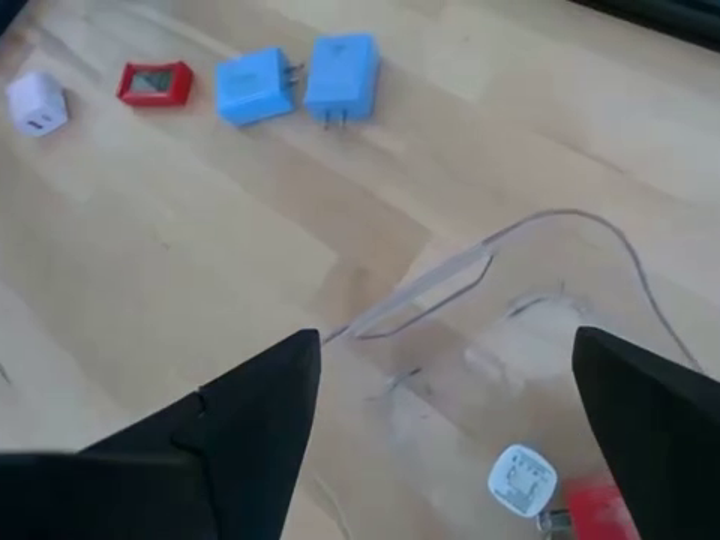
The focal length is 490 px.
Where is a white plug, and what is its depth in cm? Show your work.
Location: (35, 92)
Edges: (29, 72), (43, 134)
Size in pixels = sqrt((43 - 29)**2 + (134 - 72)**2) = 64 px
Physical size ~ 5.6 cm
Depth = focal length * physical size / size in pixels = 490 * 5.6 / 64 = 42.9 cm
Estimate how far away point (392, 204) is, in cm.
34.5
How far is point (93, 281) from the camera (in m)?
0.399
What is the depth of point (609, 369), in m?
0.091
